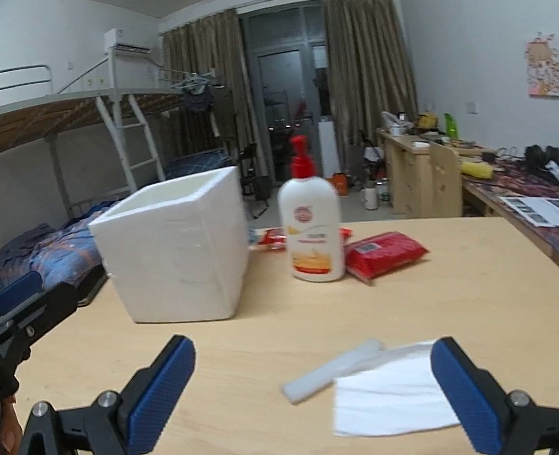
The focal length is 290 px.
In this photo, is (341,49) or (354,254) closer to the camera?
(354,254)

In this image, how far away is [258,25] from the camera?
3227mm

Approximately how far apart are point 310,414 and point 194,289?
0.198 metres

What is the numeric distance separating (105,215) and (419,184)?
160.0 centimetres

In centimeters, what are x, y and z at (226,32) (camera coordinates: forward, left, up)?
(315.9, 79.7, 265.9)

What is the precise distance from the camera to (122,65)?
2.763 meters

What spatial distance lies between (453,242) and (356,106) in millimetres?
3270

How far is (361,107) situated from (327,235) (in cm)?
339.0

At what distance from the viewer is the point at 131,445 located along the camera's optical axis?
52 millimetres

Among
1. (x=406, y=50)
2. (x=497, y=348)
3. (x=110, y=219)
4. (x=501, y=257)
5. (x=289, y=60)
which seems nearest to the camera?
(x=497, y=348)

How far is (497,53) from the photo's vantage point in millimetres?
1035

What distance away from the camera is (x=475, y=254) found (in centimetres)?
37.5

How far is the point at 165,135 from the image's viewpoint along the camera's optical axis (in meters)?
3.746

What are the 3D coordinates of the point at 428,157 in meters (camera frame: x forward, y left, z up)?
(1.443, -0.841, 0.424)

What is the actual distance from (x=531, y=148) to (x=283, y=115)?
129.96 inches

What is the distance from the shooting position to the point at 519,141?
105.1 cm

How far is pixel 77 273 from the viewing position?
1.175 meters

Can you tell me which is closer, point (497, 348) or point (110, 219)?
point (497, 348)

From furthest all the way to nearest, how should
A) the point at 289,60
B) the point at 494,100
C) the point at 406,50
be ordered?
the point at 289,60 → the point at 406,50 → the point at 494,100

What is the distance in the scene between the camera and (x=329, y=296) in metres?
0.357

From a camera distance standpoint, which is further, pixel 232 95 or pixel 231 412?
pixel 232 95

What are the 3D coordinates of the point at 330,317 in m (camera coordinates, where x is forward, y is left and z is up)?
(0.316, -0.059, -0.105)

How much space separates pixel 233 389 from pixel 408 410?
0.163 meters
